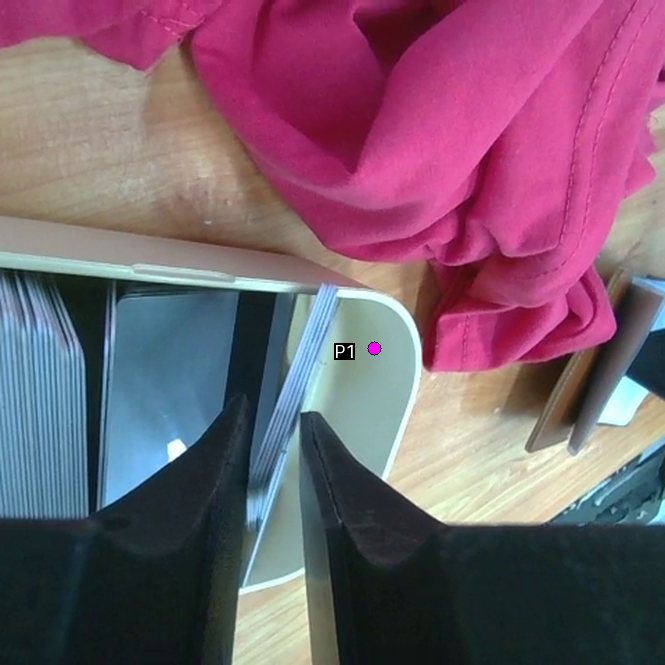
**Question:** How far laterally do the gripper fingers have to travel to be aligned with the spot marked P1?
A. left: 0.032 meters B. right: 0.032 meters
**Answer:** B. right: 0.032 meters

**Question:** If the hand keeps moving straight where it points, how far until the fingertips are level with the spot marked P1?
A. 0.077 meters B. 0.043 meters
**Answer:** B. 0.043 meters

